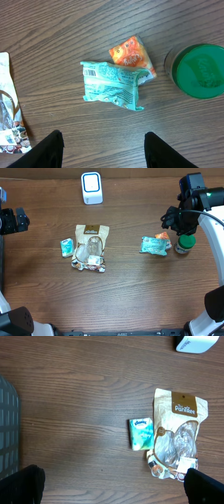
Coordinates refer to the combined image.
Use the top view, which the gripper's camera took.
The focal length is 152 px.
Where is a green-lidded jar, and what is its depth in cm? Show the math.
Location: (204, 70)
Edges: (197, 98), (203, 43)
Span in pixels = sqrt((203 - 197)^2 + (98 - 43)^2) = 55 px
Physical span: about 6.5 cm
Depth = focal length * physical span / span in pixels = 152 * 6.5 / 55 = 18.0 cm
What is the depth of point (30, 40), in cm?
30.0
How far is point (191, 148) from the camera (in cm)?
29.0
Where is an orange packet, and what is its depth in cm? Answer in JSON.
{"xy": [131, 55], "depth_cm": 24.0}
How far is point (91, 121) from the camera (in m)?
0.318
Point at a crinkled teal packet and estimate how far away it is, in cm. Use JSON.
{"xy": [111, 84], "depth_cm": 25.0}
